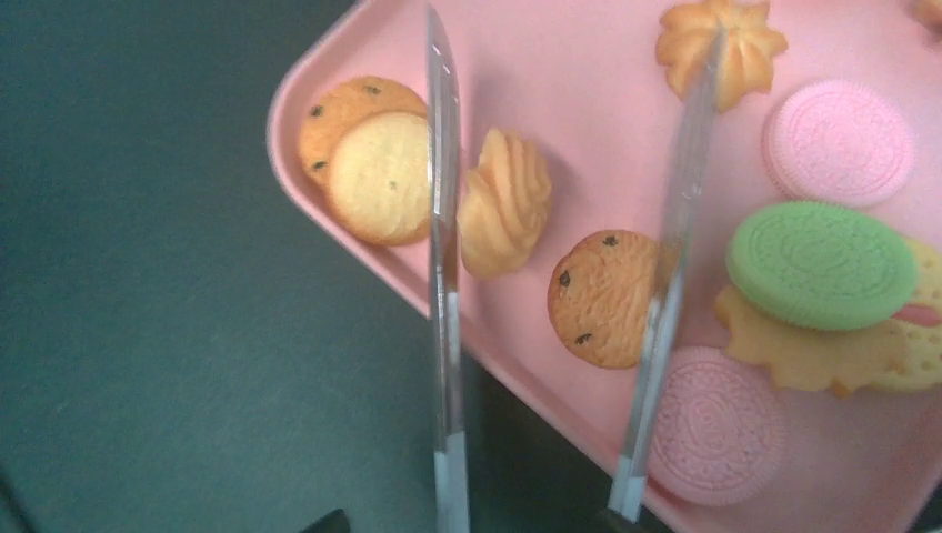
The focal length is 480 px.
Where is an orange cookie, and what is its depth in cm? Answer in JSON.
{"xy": [600, 283], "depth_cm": 14.4}
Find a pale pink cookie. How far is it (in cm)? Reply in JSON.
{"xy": [839, 144], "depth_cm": 15.3}
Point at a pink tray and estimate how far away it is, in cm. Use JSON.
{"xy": [560, 74], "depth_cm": 16.4}
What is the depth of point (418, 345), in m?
0.15
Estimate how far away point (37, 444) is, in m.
0.15
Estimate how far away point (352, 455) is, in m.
0.14
